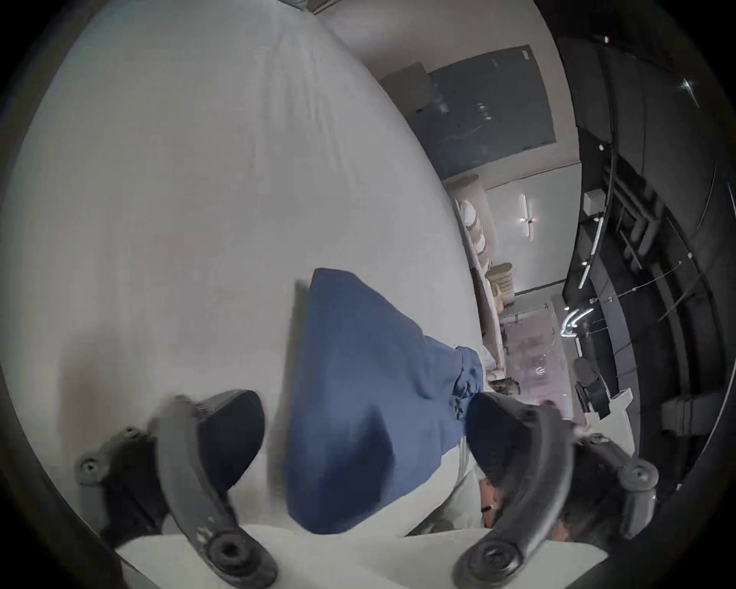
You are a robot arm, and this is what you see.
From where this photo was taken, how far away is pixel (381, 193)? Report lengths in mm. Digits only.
291
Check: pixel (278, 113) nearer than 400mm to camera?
Yes
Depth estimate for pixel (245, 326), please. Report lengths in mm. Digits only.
99
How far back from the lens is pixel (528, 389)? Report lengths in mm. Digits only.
5728
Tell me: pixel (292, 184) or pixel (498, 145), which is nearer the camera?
pixel (292, 184)
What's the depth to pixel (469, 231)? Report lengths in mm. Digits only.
2738
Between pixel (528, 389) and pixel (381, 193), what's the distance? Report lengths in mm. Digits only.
8458
